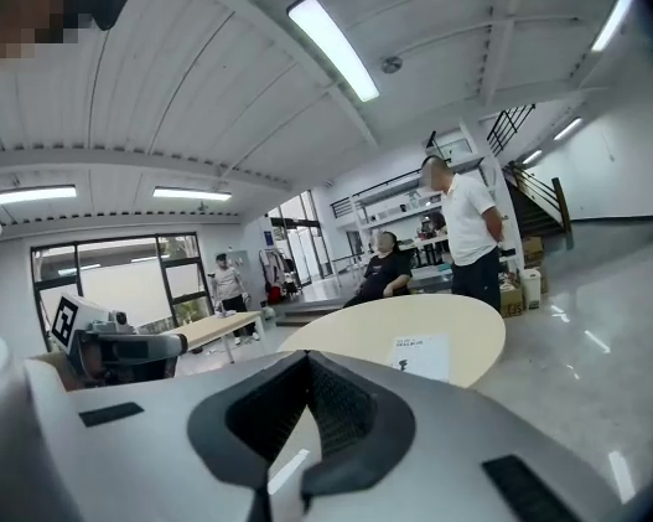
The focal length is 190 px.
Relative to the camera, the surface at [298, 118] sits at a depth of 6 ft.
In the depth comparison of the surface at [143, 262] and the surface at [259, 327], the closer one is the surface at [259, 327].
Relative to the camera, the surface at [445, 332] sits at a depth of 2 ft.
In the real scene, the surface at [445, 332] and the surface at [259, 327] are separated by 6 ft, point to point.
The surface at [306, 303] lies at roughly 13 ft from the camera.
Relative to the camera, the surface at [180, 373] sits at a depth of 7 ft.
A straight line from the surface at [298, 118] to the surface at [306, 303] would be 11 ft long.
